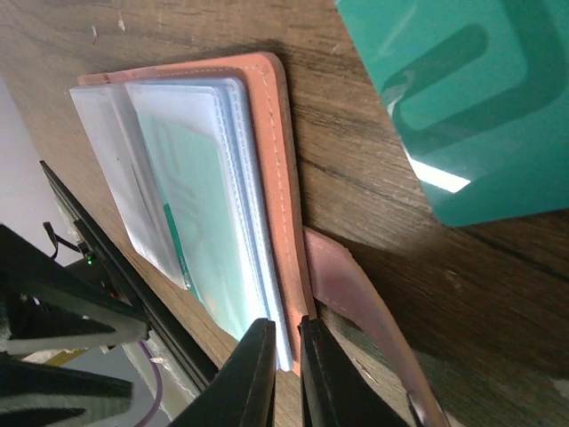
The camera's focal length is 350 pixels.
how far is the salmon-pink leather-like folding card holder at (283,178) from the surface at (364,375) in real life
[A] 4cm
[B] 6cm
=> B
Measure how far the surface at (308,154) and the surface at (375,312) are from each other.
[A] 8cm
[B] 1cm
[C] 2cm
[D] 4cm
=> D
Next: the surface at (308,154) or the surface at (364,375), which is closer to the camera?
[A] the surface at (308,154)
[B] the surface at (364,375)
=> A
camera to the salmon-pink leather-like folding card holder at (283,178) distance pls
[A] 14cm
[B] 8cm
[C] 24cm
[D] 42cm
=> B
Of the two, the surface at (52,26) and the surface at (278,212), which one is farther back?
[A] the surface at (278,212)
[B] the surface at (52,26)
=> B
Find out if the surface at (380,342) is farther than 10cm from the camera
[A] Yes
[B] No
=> B
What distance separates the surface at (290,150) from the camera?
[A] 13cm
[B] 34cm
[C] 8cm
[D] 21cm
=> C
